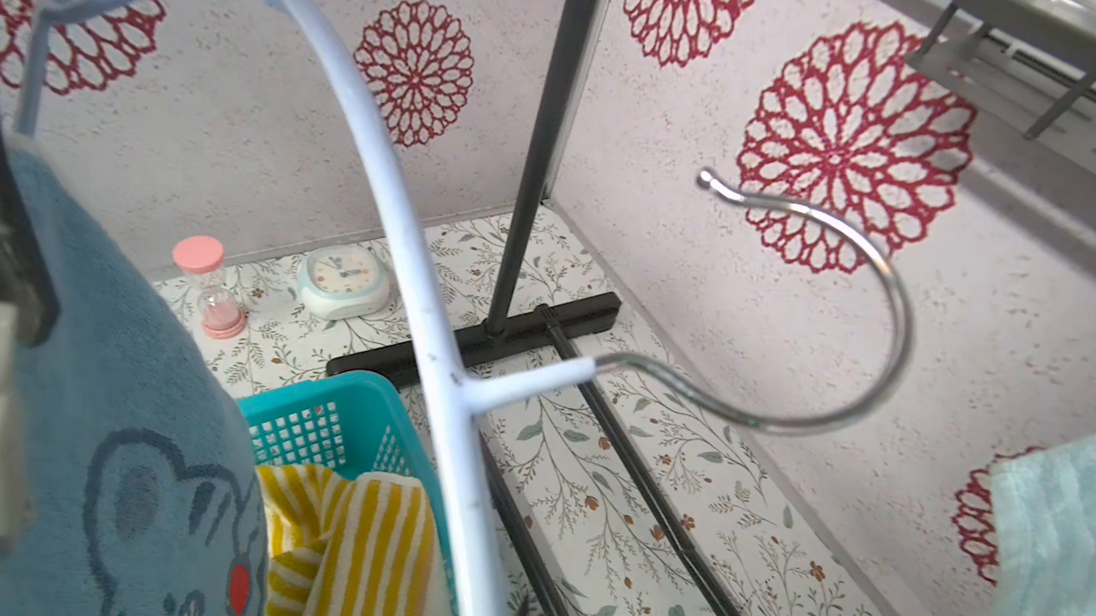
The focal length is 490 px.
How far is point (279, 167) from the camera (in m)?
0.628
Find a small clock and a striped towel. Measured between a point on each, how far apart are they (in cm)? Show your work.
Small clock: at (345, 283), depth ≈ 59.6 cm
Striped towel: at (359, 594), depth ≈ 33.2 cm
Gap across the image ≈ 26.4 cm
Depth gap = 59.6 - 33.2 = 26.4 cm
Total distance = sqrt(gap across the image^2 + depth gap^2) = sqrt(26.4^2 + 26.4^2) = 37.3 cm
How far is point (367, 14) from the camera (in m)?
0.553
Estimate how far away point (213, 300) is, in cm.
53.3
